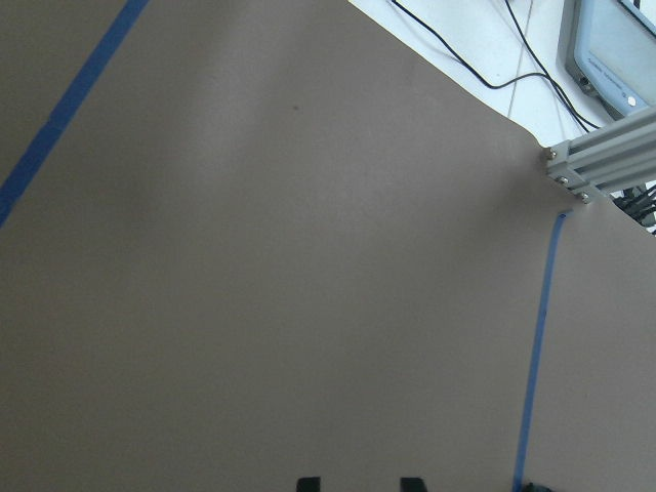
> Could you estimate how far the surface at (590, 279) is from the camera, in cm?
46.8 cm
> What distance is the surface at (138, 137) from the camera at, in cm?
28.4 cm
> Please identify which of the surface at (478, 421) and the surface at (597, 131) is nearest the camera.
The surface at (478, 421)
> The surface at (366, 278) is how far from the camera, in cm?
34.2 cm
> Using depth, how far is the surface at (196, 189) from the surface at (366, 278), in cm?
13.2 cm
